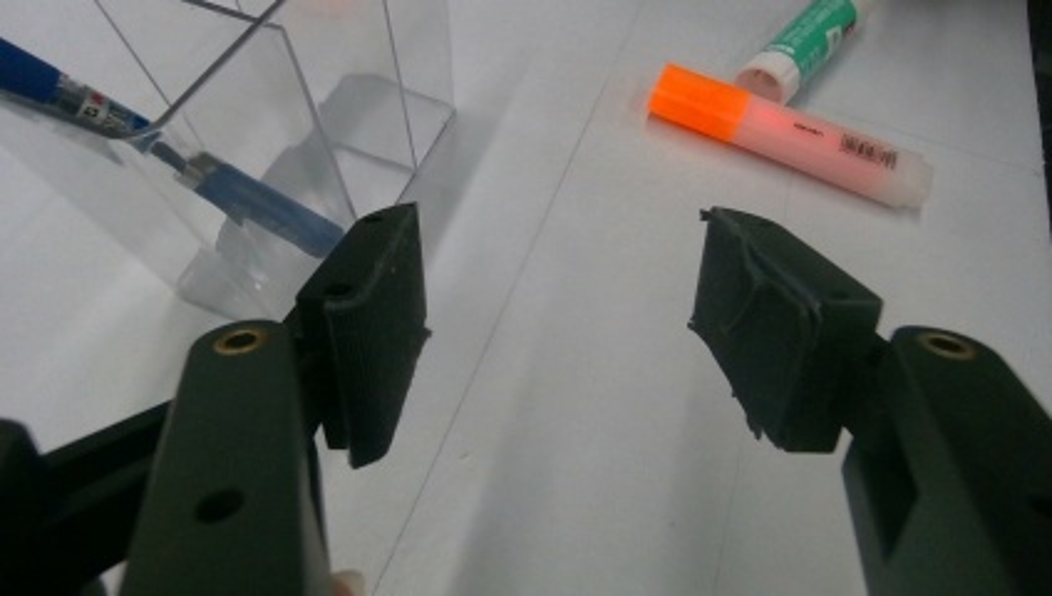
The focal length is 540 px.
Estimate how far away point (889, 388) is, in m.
0.074
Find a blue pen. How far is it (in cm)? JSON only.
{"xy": [33, 80], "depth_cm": 11.6}
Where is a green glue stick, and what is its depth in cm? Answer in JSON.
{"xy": [782, 68], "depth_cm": 22.8}
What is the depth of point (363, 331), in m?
0.080
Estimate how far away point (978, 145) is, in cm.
24.7
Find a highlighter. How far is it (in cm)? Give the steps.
Location: (882, 170)
Endpoints: (656, 89), (929, 188)
Size in the image = √((929 − 656)² + (188 − 89)²) = 290 px
True size ≈ 11.9 cm
Distance = focal length × true size / size in the image = 540 × 11.9 / 290 = 22.2 cm
